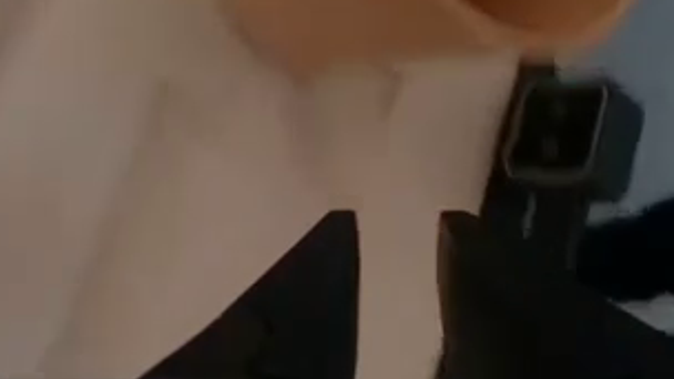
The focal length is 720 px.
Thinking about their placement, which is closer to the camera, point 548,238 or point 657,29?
point 548,238

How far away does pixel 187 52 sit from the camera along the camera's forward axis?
0.24 meters

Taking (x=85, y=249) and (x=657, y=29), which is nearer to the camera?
(x=85, y=249)

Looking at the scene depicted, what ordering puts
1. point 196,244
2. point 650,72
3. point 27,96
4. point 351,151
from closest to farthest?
point 27,96, point 196,244, point 351,151, point 650,72

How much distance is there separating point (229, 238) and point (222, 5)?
0.08 metres

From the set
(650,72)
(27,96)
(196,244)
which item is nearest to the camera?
(27,96)

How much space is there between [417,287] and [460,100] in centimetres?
8.1

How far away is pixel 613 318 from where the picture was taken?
72 mm

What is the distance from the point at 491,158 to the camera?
31.6 centimetres

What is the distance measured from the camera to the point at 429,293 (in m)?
0.30

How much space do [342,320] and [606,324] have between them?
26 mm

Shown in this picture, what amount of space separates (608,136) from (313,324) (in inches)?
9.35

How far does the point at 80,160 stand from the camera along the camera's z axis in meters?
0.23

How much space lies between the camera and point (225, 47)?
0.826 ft

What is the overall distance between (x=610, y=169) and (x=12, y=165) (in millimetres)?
215

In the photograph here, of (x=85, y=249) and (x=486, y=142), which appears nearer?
(x=85, y=249)

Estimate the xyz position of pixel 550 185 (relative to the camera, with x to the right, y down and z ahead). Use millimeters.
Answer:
(84, -2, 285)

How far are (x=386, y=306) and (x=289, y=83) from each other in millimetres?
97

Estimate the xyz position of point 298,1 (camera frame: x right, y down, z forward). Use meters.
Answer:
(-0.012, -0.056, 0.208)

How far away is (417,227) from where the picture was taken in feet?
0.98

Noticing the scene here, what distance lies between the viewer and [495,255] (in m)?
0.09

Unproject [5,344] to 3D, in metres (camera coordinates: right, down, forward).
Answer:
(-0.099, 0.046, 0.218)

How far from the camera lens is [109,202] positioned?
0.23 meters
